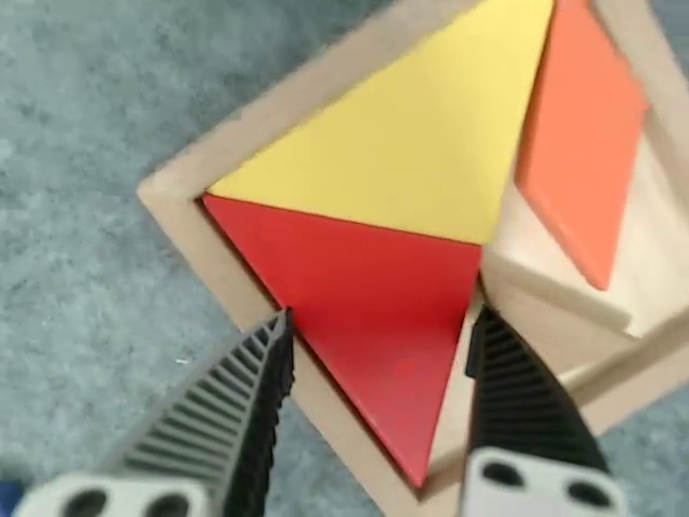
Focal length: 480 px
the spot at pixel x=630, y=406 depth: 0.132 m.
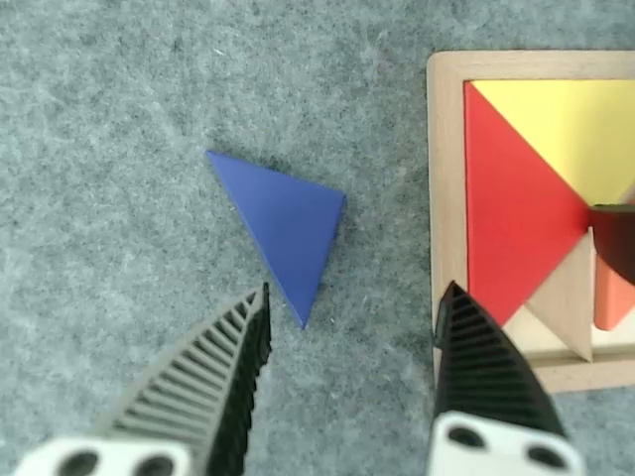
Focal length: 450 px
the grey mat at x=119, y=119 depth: 0.150 m.
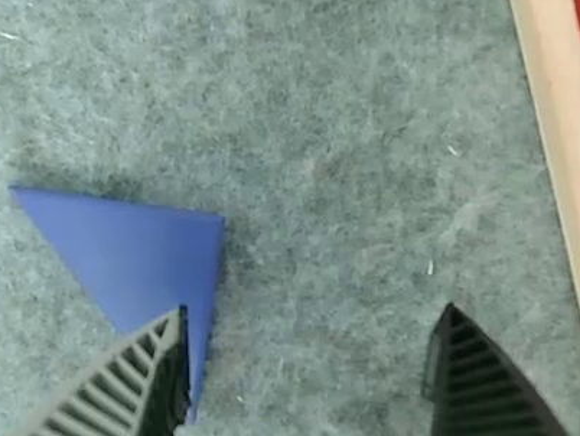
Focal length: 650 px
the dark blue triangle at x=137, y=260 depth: 0.142 m.
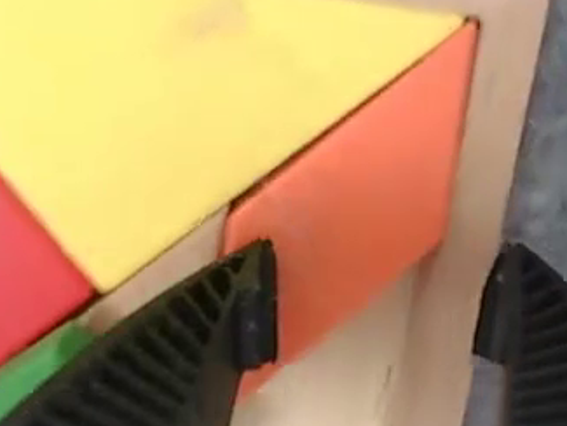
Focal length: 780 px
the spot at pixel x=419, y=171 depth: 0.124 m.
